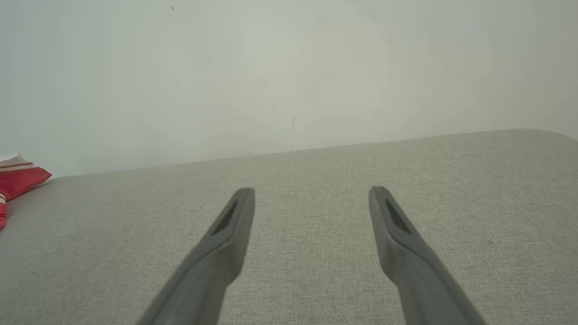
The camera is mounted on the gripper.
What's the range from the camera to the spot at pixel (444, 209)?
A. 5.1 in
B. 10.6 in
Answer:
B
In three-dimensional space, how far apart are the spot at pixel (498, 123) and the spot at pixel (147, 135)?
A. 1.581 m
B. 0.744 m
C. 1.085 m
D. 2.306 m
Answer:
B
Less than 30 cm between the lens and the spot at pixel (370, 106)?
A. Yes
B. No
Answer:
B
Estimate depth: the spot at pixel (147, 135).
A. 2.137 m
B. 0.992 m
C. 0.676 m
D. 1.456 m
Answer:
C
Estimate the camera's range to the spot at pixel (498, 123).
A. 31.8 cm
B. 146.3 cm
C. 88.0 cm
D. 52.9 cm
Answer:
D
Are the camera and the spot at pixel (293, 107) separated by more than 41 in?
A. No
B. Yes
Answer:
A
